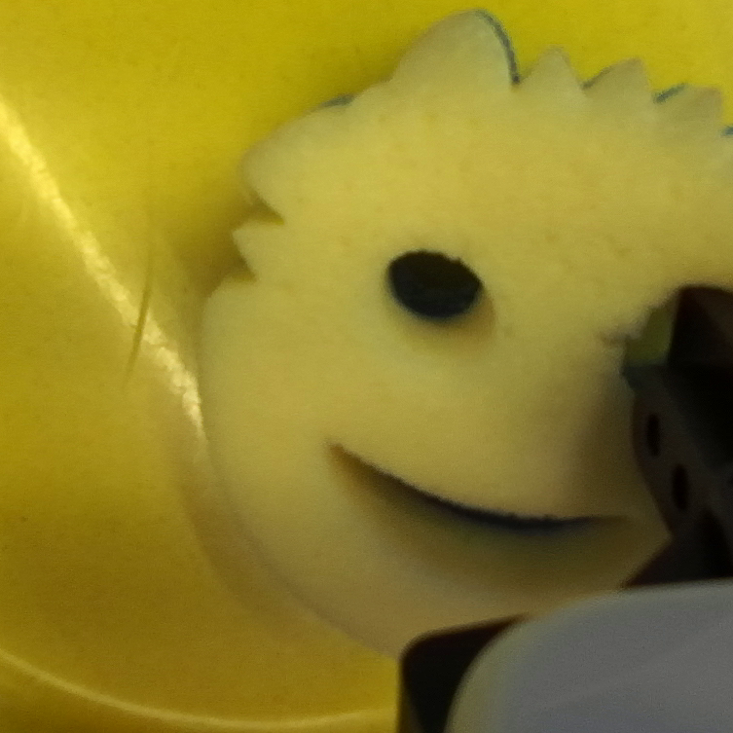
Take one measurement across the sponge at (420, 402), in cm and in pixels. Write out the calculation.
Physical size ≈ 9.8 cm
Edges: (297, 593), (641, 63)
Size in the image = √((641 - 297)² + (593 - 63)²) = 632 px
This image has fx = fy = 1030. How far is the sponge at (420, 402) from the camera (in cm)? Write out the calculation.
Depth = focal length × physical size / size in the image = 1030 × 9.8 / 632 = 16.0 cm
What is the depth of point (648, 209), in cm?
14.3
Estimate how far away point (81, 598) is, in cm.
21.9
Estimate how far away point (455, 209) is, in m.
0.15
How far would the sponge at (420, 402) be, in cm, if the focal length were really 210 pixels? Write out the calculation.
Depth = focal length × physical size / size in the image = 210 × 9.8 / 632 = 3.3 cm
